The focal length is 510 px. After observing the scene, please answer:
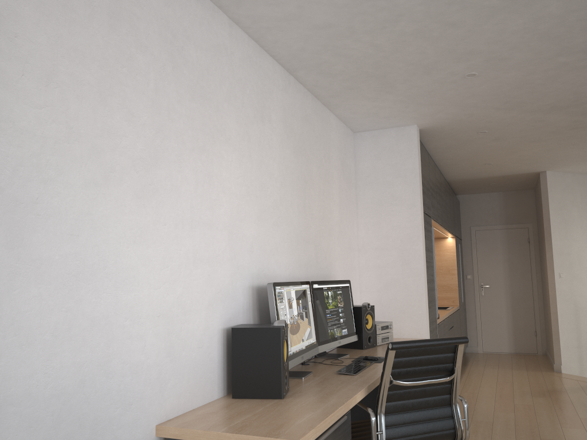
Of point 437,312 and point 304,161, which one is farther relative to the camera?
point 437,312

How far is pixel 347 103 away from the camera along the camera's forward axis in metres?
4.11

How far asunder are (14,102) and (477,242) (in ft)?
27.2

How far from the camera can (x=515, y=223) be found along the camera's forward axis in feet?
28.0

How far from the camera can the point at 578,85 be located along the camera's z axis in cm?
381

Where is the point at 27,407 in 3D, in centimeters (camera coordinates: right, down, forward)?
(-76, 54, 145)

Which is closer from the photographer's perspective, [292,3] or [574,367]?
[292,3]

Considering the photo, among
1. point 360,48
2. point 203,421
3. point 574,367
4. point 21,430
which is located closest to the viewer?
point 21,430

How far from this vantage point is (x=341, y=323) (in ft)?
12.0

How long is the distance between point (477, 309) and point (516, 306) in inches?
24.1

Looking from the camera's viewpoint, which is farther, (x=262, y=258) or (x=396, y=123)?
(x=396, y=123)

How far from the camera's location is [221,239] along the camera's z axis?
251cm

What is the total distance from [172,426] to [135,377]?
249 mm

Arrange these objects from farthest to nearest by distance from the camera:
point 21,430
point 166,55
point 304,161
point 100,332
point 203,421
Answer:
1. point 304,161
2. point 166,55
3. point 203,421
4. point 100,332
5. point 21,430

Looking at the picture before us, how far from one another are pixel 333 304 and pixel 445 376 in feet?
3.67

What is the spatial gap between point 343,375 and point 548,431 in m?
2.43

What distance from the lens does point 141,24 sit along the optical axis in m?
2.04

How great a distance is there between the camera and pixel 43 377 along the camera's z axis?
4.95 feet

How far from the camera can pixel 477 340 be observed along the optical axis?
858cm

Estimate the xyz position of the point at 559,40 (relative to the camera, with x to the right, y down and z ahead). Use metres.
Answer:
(1.61, -1.09, 3.07)

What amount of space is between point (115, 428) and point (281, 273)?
1.54 metres

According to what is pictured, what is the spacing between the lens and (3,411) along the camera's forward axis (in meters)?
1.38

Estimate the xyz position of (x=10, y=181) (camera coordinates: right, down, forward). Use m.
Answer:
(-0.81, -0.11, 1.45)
